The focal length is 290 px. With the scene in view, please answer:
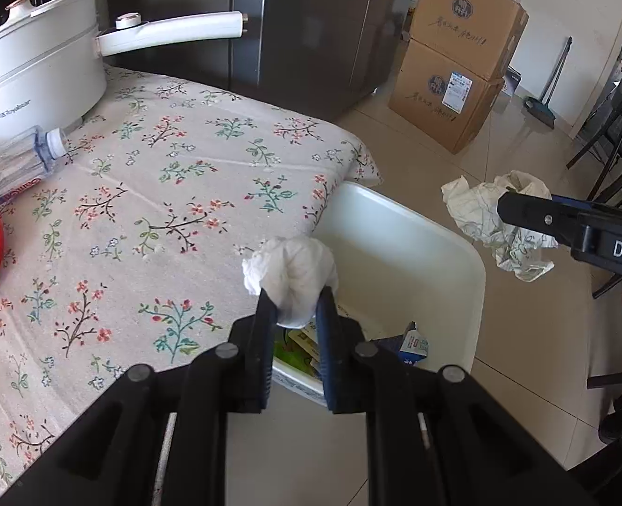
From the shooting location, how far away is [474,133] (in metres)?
0.936

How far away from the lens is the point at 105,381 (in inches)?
5.28

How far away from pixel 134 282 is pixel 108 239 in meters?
0.049

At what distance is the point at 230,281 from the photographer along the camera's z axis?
0.617 feet

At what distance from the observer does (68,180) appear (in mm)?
209

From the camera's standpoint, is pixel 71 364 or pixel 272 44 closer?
pixel 71 364

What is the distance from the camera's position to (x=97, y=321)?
153 millimetres

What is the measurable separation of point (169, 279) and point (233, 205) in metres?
0.080

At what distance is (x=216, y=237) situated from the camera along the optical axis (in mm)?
205

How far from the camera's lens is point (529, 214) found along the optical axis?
0.403 feet

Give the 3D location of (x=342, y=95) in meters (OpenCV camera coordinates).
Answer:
(0.095, -0.448, 0.735)

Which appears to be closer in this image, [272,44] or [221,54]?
[272,44]

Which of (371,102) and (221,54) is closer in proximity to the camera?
(221,54)

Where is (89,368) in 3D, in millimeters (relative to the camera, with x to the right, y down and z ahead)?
(-141, 81, 135)

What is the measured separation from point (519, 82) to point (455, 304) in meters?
2.239

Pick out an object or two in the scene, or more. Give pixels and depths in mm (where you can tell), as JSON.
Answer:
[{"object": "floral cloth", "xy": [177, 191], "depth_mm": 223}, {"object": "white bin", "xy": [443, 233], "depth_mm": 314}, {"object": "white tissue wad", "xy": [292, 273], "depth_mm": 119}, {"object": "white pot", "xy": [35, 69]}, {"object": "clear plastic bottle", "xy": [21, 165]}]

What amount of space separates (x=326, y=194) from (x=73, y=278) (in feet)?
0.739

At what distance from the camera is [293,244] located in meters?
0.123
